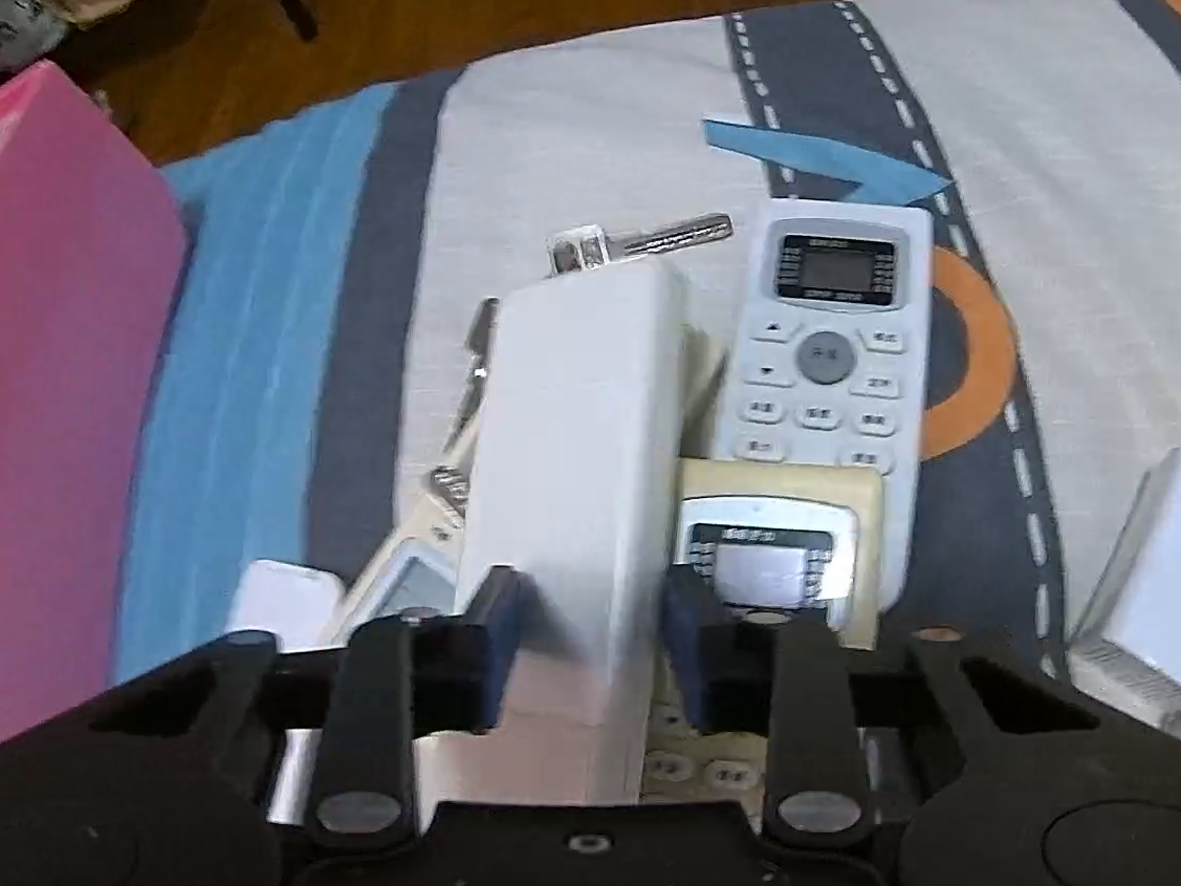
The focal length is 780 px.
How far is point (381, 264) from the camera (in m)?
0.27
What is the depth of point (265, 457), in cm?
24.5
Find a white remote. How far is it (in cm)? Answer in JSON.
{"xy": [833, 329], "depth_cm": 19.9}
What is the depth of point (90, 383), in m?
0.24
